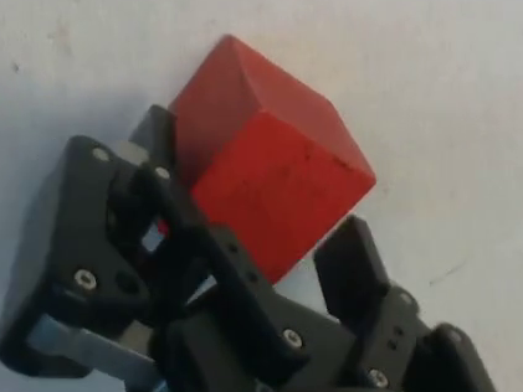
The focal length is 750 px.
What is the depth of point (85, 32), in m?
0.24
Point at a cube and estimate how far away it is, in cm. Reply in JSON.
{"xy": [270, 173], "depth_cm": 21.7}
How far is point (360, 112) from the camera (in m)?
0.27
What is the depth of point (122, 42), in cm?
23.9
